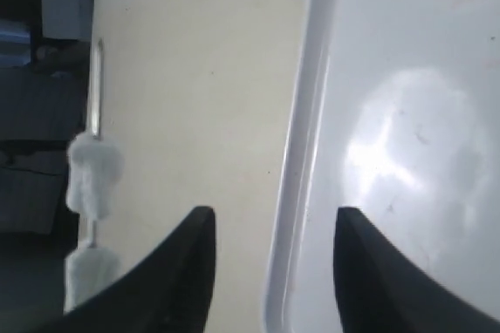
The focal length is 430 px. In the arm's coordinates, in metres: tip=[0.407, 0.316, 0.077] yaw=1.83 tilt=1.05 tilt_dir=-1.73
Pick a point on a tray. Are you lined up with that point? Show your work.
Tray: pixel (425, 117)
Where the gripper would land, going straight down: (466, 209)
Gap right in the picture ≈ -0.019 m
Gap up in the picture ≈ 0.036 m
Picture right, in the arm's axes = (cos(yaw), sin(yaw)) = (cos(1.83), sin(1.83)) = (-0.256, 0.967)
Picture up, in the arm's axes = (-sin(yaw), cos(yaw)) = (-0.967, -0.256)
Move = gap right * picture right + gap up * picture up = -0.019 * (-0.256, 0.967) + 0.036 * (-0.967, -0.256) = (-0.030, -0.028) m
Target = tip + move = (0.407, 0.316) + (-0.030, -0.028) = (0.377, 0.288) m
Length of the move = sqrt((-0.030)^2 + (-0.028)^2) = 0.041 m
Lined up (within 0.02 m)? 0.041 >= 0.02, so no
